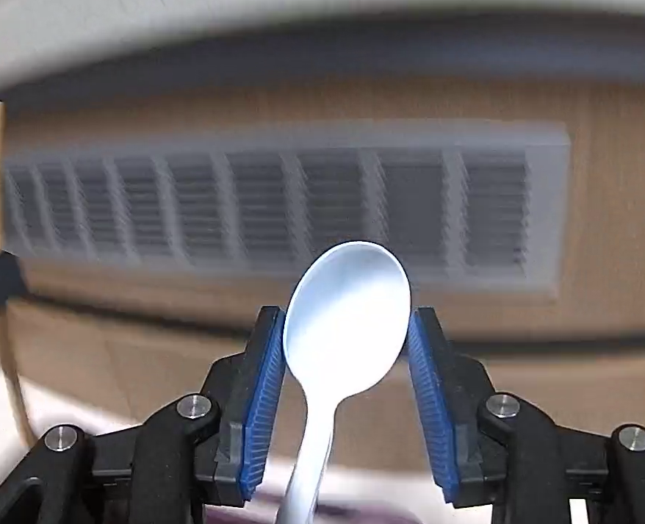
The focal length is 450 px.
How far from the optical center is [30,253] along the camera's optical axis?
0.291 meters

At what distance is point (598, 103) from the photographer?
161 millimetres

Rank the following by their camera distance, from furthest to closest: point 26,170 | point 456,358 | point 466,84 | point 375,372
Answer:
point 26,170 → point 466,84 → point 375,372 → point 456,358

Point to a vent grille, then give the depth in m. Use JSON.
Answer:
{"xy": [233, 205], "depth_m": 0.226}

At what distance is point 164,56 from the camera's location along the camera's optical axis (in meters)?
0.203

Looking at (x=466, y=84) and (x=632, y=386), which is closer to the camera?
(x=466, y=84)

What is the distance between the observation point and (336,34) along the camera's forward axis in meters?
0.179

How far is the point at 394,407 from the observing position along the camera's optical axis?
0.256 m

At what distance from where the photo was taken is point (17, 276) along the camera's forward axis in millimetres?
138

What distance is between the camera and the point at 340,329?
0.486 feet

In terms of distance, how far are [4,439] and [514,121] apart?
43.6cm

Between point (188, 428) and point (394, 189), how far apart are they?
152mm

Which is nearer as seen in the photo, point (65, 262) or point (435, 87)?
point (435, 87)

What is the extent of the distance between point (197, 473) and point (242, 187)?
0.554 feet

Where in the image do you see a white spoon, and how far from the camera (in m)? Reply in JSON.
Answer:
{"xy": [342, 336], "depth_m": 0.147}

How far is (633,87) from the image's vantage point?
0.501 ft

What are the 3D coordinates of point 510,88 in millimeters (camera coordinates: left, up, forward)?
(-80, 72, 170)

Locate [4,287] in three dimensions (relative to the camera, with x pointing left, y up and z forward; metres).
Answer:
(0.112, -0.013, 0.130)

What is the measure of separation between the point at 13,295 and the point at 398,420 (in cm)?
21.4
